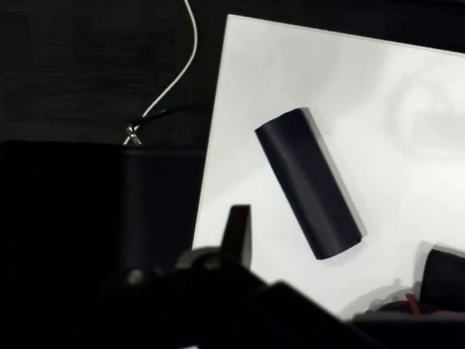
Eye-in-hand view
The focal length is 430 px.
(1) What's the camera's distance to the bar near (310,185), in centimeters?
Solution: 47.8 centimeters.
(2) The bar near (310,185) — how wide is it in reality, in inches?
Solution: 2.5 inches.
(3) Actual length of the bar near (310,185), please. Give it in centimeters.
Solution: 16.7 centimeters.
